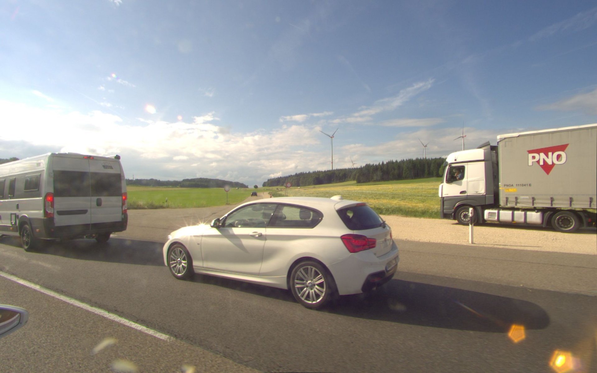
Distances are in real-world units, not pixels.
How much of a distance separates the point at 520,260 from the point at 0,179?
47.5 ft

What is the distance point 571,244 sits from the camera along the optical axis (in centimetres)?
937

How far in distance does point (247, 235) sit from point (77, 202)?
20.5 feet

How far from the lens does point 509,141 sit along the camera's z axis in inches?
537

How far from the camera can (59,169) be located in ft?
25.7

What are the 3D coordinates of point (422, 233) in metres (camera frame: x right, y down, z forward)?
(4.95, 1.60, 12.27)

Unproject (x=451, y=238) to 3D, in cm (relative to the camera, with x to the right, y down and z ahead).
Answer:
(536, 158, 1077)

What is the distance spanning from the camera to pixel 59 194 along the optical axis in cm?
782

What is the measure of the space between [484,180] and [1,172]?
1854 centimetres

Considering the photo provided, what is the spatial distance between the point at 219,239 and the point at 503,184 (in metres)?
13.8

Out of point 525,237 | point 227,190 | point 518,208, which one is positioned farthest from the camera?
point 227,190

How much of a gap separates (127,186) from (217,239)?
584 centimetres

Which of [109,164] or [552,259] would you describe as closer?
[552,259]

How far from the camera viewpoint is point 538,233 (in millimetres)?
12279

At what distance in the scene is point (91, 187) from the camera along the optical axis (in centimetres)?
844

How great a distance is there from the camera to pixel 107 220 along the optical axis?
8781mm

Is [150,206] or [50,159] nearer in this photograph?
[50,159]

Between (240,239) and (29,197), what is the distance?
23.3 feet

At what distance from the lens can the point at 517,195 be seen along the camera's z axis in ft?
44.0

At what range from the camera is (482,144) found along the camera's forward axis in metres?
14.5

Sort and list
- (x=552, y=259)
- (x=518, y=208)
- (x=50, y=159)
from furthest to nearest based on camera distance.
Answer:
1. (x=518, y=208)
2. (x=50, y=159)
3. (x=552, y=259)

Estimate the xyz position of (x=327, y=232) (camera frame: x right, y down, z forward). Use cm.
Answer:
(38, 51, 402)

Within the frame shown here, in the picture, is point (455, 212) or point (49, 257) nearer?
point (49, 257)
